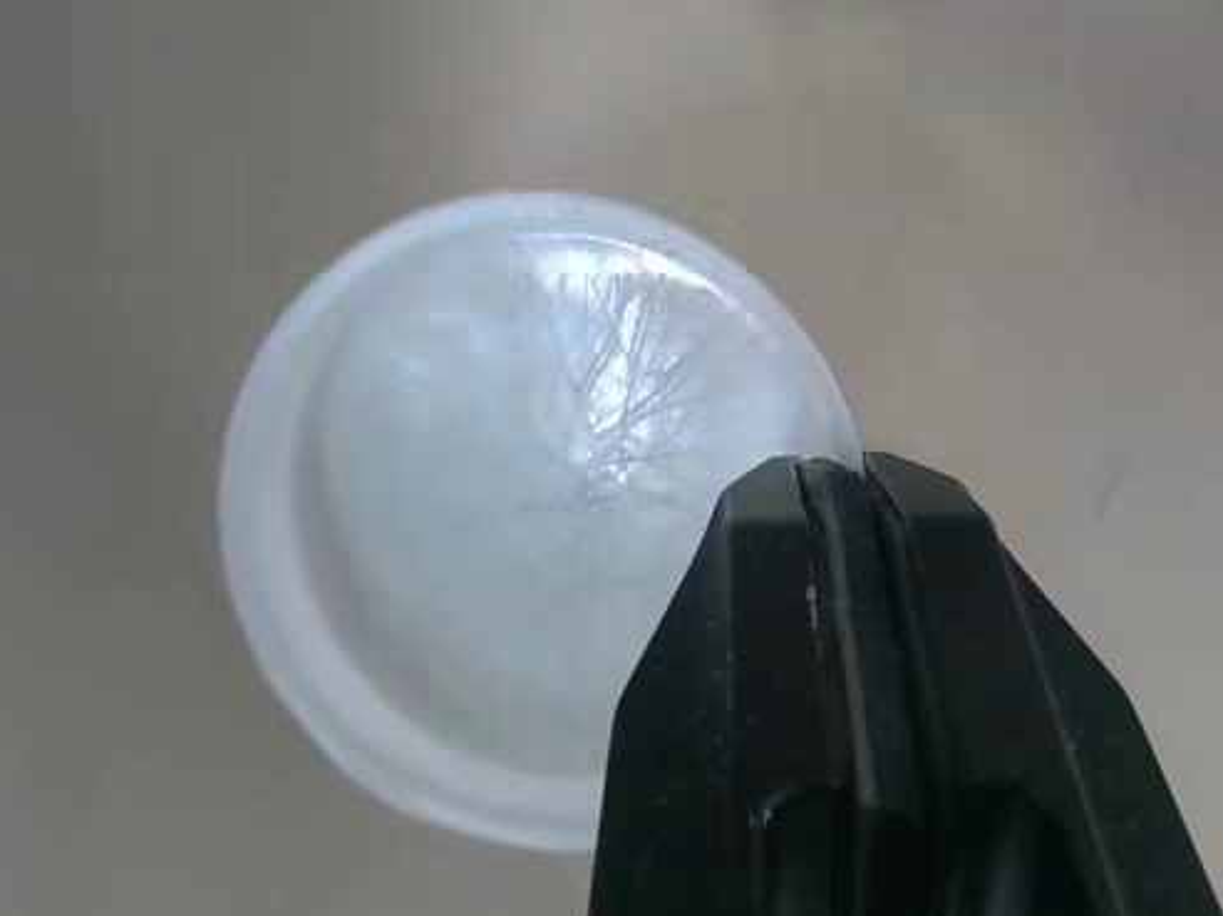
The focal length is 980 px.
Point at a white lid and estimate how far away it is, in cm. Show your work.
Pixel: (494, 423)
Edge pixels: (322, 745), (682, 230)
Size in the image = √((682 - 322)² + (745 - 230)²) = 628 px
True size ≈ 6.7 cm
Depth = focal length · true size / size in the image = 980 · 6.7 / 628 = 10.5 cm
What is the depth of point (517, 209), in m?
0.107
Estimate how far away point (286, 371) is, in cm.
10.5
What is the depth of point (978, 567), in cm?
6.9
